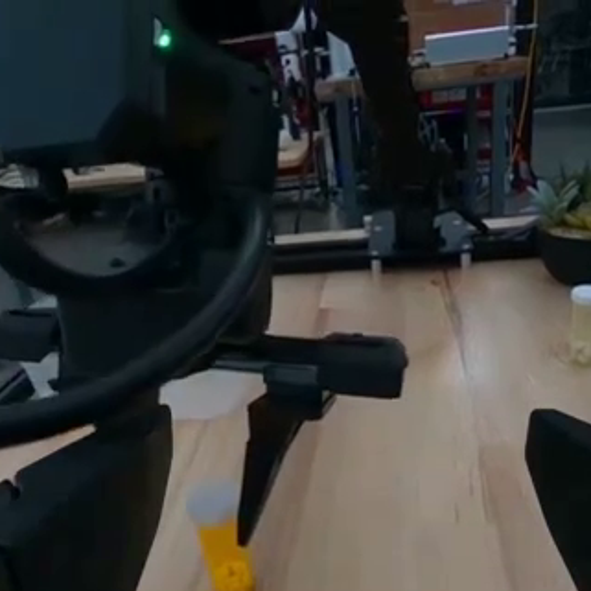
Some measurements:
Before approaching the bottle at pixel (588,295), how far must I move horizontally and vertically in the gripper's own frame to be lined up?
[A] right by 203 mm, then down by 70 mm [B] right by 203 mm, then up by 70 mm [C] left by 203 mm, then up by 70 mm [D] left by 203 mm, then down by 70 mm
A

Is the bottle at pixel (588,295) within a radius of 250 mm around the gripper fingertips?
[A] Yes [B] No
B

